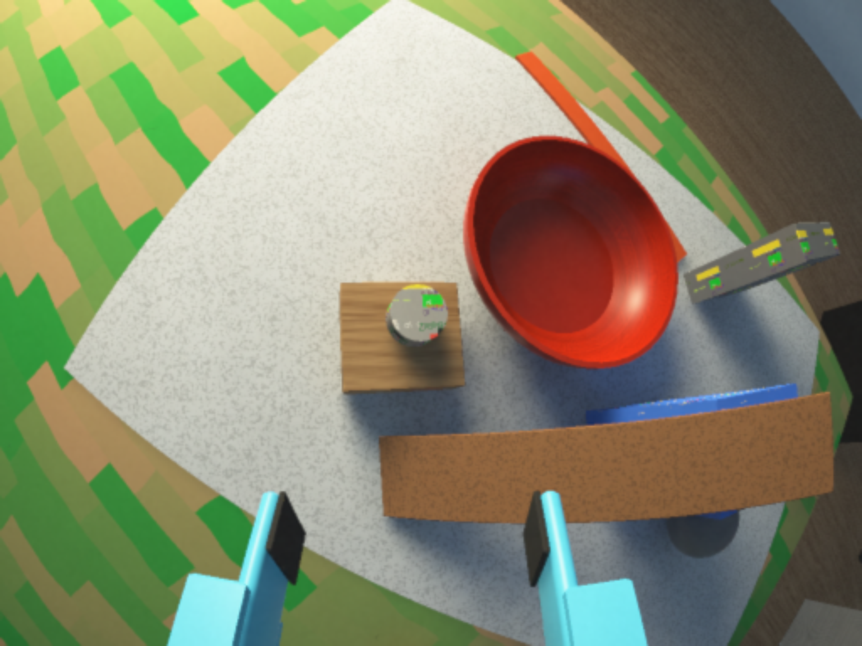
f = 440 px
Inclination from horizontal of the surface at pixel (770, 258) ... 90 deg
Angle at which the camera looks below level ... 72 deg
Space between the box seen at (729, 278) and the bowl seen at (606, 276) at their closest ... 5.6 centimetres
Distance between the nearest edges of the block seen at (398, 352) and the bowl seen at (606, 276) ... 0.8 centimetres
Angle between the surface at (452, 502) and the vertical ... 49 deg
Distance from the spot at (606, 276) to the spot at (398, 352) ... 16.6 centimetres
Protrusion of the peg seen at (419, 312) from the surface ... 1.8 centimetres
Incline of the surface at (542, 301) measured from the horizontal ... 0 deg
